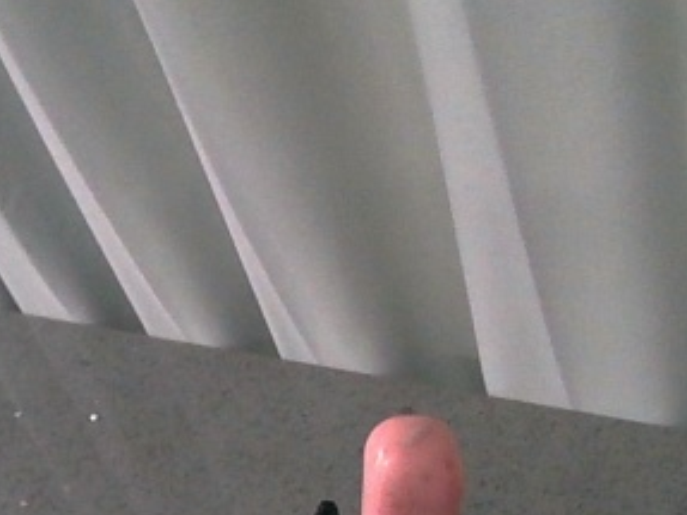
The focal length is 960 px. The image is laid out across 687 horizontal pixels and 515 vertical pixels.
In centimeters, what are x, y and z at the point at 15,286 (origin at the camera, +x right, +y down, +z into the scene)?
(-28.1, 2.5, 79.9)

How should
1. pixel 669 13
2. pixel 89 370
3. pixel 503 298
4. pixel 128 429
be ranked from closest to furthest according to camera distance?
1. pixel 669 13
2. pixel 503 298
3. pixel 128 429
4. pixel 89 370

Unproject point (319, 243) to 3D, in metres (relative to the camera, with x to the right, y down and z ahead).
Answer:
(-0.015, -0.008, 0.568)

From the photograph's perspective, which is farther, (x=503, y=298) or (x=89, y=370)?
(x=89, y=370)

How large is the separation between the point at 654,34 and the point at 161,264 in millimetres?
360

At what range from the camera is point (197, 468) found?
1.961 ft

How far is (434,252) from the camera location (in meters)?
0.56

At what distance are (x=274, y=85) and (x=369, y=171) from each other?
0.08 metres

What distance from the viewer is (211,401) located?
2.136 ft

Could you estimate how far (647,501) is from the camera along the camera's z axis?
1.560 feet

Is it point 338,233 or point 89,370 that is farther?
point 89,370

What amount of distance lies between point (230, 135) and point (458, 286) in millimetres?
161

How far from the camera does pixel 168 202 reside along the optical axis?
0.62m

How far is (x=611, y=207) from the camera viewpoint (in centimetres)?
44.9

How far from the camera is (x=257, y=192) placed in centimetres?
53.9

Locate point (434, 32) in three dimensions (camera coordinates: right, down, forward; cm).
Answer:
(3.7, -9.4, 40.9)

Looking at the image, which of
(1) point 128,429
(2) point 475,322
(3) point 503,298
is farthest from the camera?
(1) point 128,429

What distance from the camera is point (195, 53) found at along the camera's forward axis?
0.48 m

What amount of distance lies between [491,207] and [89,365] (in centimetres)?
39.7

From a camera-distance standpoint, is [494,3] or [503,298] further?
[503,298]

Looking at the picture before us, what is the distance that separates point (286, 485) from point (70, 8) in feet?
0.99

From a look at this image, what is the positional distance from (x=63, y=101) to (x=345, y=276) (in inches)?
7.91

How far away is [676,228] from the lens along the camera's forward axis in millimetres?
479
